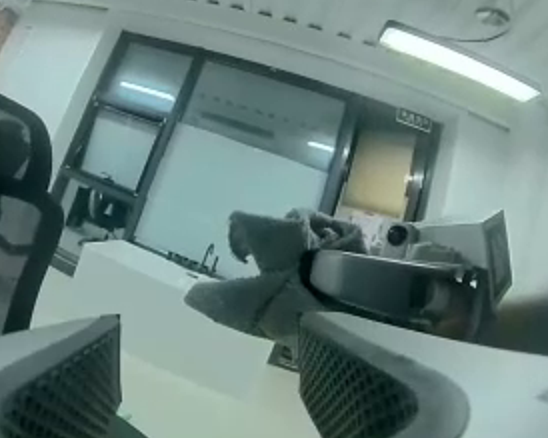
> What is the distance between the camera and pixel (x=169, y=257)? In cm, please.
277.7 cm
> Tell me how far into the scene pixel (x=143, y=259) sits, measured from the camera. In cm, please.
225.8 cm
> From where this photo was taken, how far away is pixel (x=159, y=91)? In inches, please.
111.3 in
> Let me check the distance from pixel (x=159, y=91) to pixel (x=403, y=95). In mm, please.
2485 mm
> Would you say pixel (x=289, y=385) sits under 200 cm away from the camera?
no
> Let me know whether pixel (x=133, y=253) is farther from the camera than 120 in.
no
